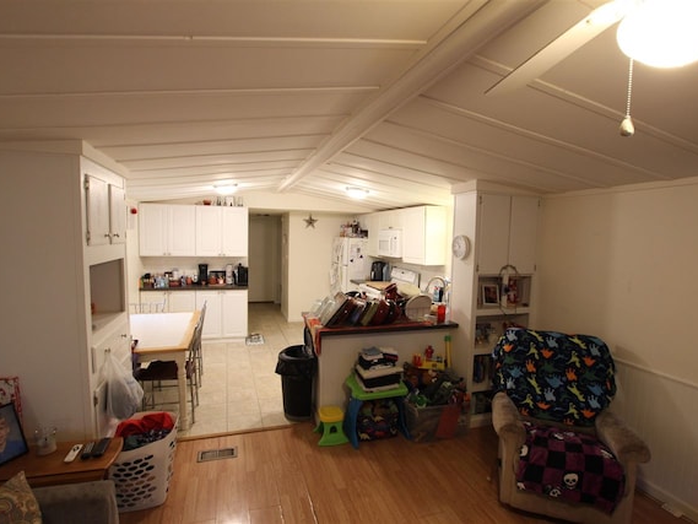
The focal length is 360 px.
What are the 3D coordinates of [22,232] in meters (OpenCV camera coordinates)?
(-1.79, -0.16, 1.93)

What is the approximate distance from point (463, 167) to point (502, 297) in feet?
4.44

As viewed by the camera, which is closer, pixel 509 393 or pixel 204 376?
pixel 509 393

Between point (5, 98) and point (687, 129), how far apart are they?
297 cm

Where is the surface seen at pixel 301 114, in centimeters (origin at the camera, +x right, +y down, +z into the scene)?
(-28, -84, 205)

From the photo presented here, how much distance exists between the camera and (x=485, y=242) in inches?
129

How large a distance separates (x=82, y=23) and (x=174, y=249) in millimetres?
4833

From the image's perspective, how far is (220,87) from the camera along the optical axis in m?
1.51

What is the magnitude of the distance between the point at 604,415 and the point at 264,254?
700 centimetres

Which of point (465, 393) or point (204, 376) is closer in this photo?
point (465, 393)

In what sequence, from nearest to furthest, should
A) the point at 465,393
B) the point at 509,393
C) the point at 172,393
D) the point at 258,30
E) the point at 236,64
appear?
1. the point at 258,30
2. the point at 236,64
3. the point at 509,393
4. the point at 465,393
5. the point at 172,393

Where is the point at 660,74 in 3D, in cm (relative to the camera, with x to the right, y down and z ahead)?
(114, -69, 135)

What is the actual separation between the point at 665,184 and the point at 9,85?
360cm

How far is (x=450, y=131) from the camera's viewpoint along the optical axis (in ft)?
7.05

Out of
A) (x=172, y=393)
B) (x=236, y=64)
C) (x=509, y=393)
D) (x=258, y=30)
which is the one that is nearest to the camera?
(x=258, y=30)

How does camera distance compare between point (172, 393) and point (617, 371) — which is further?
point (172, 393)

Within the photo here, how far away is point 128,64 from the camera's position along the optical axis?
1.21 m

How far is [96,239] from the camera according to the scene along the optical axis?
219 centimetres

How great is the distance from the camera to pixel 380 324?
10.9ft

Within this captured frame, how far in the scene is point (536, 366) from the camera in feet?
9.05

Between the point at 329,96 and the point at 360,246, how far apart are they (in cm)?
459

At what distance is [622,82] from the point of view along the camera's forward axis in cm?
145

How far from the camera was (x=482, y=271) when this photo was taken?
329cm
